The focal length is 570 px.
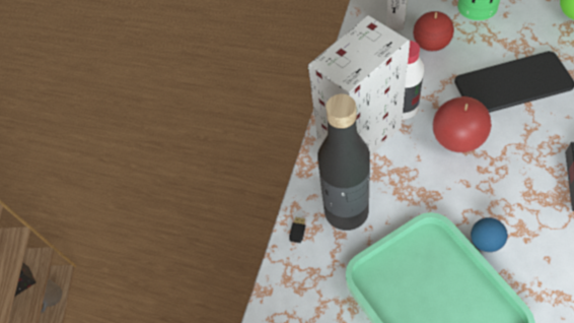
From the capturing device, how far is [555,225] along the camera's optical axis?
72.3 cm

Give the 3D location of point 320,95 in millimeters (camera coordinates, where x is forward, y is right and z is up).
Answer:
(704, 42, 80)

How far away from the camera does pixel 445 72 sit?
0.87 meters

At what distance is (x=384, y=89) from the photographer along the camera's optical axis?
0.71m

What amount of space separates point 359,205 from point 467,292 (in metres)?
0.16

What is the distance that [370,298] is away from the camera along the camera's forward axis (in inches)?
27.45

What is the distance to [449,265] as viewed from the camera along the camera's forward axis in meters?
0.71

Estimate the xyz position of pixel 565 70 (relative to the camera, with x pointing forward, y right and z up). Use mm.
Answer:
(835, 401, 131)

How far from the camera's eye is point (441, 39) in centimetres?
85.3

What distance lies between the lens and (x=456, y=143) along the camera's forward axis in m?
0.75

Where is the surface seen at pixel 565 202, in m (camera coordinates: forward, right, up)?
(0.738, 0.356, -0.053)

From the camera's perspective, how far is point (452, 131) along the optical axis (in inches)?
29.34

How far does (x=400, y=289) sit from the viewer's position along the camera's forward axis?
698 mm

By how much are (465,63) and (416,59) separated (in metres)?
0.17
